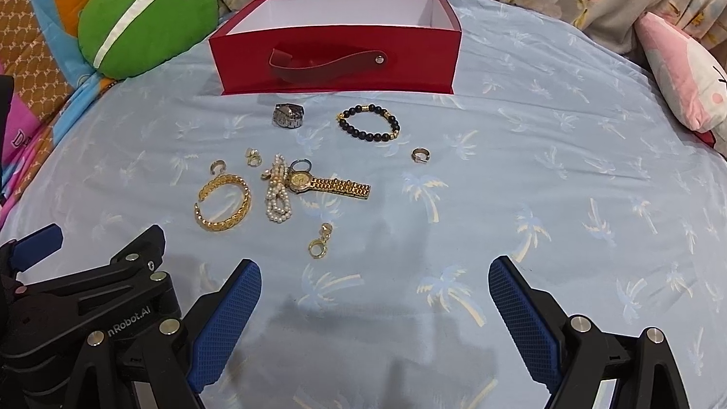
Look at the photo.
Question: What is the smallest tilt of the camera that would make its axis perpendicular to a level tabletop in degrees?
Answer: 38°

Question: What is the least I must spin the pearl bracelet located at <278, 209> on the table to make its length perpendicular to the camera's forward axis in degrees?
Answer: 72°

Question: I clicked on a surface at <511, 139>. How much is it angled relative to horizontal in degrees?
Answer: 0°

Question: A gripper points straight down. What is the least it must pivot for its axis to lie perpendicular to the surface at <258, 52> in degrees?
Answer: 88°

